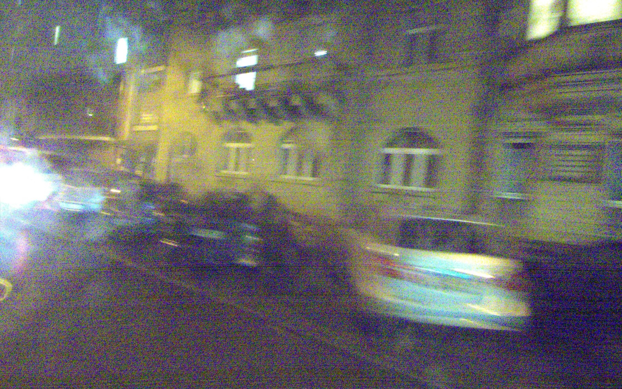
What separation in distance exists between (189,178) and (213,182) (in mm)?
2818

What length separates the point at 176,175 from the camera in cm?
1722

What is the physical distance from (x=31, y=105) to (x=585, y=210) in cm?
3923

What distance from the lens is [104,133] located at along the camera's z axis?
19.7 meters

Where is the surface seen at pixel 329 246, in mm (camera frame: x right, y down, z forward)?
(470, 1173, 8945)

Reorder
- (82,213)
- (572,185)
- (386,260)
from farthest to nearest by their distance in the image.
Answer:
(82,213), (572,185), (386,260)

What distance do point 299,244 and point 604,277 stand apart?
646 centimetres

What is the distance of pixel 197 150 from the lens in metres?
15.8

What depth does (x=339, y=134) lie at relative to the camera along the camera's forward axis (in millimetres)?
10813

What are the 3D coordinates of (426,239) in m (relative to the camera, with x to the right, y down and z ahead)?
(1.24, 0.38, 3.48)

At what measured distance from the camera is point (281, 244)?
8438 millimetres

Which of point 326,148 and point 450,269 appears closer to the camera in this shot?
point 450,269

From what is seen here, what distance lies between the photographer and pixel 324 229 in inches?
432

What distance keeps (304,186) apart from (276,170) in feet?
5.09

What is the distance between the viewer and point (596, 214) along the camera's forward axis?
7.52 m

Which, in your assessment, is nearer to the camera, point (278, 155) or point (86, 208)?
point (86, 208)

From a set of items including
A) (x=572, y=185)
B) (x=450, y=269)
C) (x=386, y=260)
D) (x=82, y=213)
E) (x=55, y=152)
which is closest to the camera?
(x=450, y=269)

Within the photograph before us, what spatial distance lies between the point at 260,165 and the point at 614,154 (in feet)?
34.5

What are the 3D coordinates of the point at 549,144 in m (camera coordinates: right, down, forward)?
(5.97, -1.42, 8.06)

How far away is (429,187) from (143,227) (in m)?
7.88

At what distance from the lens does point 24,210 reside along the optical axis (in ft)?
29.0

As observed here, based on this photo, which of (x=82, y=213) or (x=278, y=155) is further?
(x=278, y=155)

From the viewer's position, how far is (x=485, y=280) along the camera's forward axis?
11.3 feet
